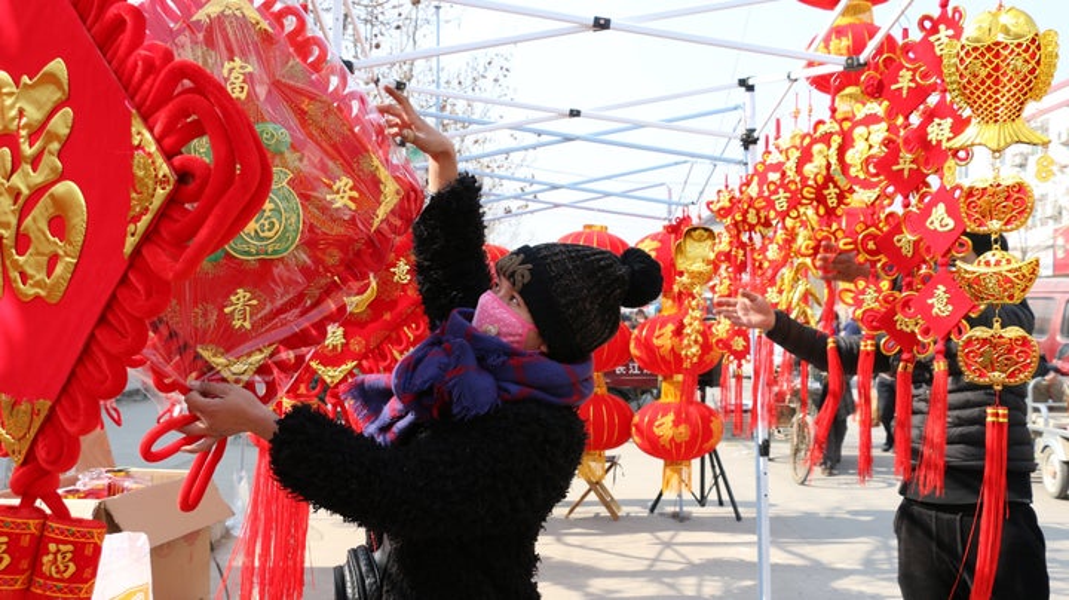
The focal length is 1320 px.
**Length of the red tassel at (864,404) (longest side), in metres?**
0.35

**Planning a pinch grasp on the black knit hat at (579,291): how wide is it, in metres?**
0.21

**How far off is the purple scarf at (461,380) from whoever took this picture, in metres?**
2.31

**distance from camera to the red tassel at (864,404), in metres?**
3.12

